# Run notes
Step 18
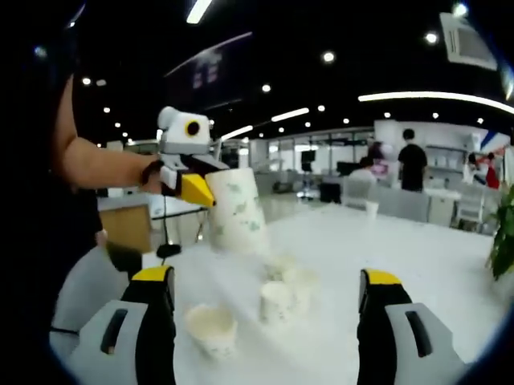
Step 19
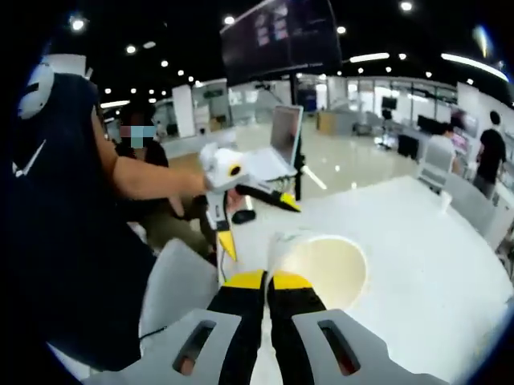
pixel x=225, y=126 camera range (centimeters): 517.4
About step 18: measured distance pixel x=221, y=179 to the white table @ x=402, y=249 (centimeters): 67.5
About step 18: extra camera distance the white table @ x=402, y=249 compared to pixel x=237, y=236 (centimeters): 30.8
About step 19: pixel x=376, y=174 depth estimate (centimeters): 270.8
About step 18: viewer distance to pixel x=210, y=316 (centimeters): 19.1
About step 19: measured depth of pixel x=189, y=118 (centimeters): 459.2
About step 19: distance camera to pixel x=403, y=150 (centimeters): 303.3
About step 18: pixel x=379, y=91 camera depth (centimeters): 237.8
